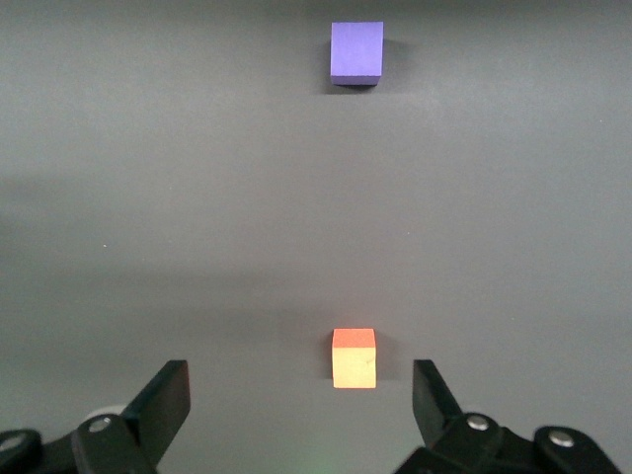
(1) For a two-finger grasp, how wide is the orange block near (354,345)?
Solution: about 6.0 centimeters
(2) How broad is the purple block near (356,41)?
Solution: about 6.0 centimeters
